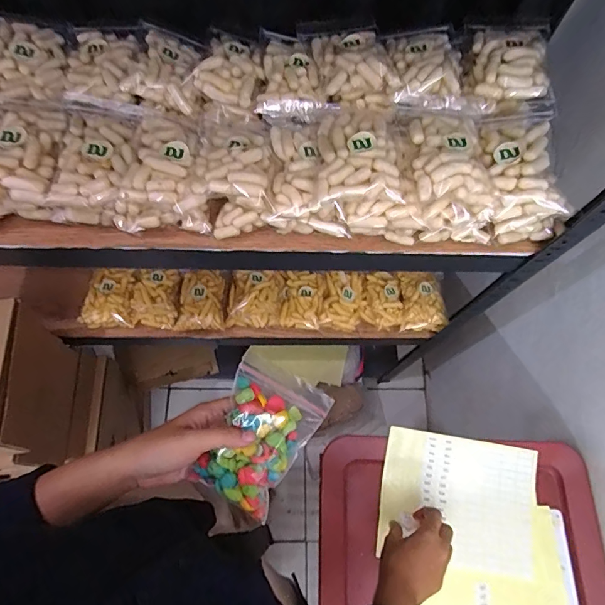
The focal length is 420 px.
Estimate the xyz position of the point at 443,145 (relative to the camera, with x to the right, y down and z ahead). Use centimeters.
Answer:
(14.0, -15.6, 42.1)

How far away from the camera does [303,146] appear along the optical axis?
0.457 meters

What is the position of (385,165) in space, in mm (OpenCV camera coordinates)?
(82, -134, 414)

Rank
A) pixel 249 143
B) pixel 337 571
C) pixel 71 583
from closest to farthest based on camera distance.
pixel 71 583 < pixel 249 143 < pixel 337 571

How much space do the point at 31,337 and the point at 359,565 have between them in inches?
24.96

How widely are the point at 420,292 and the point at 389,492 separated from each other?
0.376m

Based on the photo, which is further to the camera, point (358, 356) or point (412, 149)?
point (358, 356)

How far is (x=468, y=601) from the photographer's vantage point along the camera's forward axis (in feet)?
1.753

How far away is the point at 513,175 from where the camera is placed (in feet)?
1.389

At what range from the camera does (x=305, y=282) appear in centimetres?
81.5

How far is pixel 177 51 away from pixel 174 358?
80.5cm

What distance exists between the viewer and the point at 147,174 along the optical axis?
0.426 metres

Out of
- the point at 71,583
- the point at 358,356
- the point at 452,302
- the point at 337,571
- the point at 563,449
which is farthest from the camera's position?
the point at 358,356

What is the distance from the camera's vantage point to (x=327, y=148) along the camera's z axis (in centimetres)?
43.9

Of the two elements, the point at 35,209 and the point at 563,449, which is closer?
the point at 35,209

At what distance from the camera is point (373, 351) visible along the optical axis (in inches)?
49.11

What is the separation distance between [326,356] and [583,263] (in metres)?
0.631

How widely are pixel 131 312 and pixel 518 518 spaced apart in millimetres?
698

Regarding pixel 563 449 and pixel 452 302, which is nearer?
pixel 563 449

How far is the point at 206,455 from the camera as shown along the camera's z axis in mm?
358

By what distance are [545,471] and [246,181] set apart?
56.8 centimetres

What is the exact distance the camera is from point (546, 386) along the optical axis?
0.693 meters

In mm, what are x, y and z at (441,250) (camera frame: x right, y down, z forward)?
(163, -61, 495)
